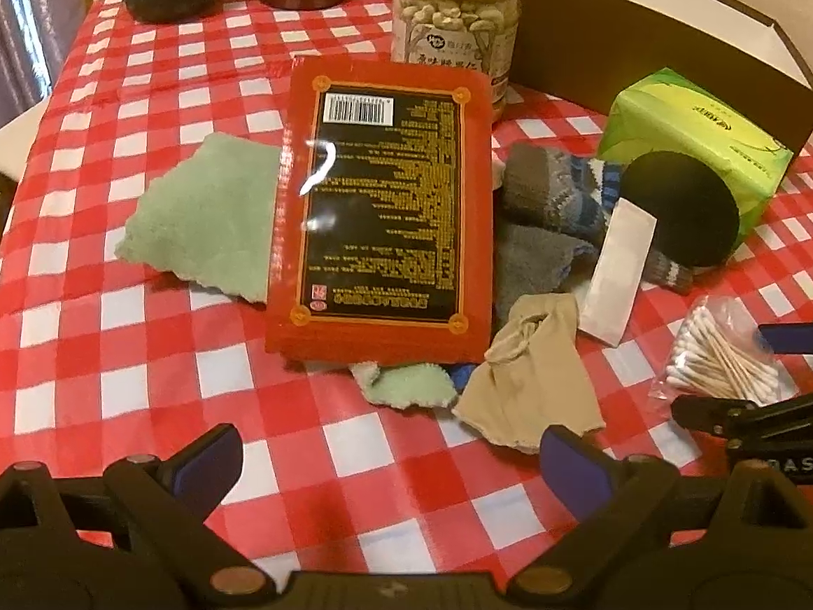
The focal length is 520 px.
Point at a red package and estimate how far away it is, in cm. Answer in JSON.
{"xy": [383, 232], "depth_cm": 25.2}
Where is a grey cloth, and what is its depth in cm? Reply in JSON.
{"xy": [531, 257], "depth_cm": 29.4}
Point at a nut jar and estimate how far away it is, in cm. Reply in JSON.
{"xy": [457, 10], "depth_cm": 32.1}
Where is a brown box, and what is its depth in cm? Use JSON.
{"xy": [605, 19], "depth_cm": 37.1}
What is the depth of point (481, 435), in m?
0.248
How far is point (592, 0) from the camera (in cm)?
36.4
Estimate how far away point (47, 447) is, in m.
0.214
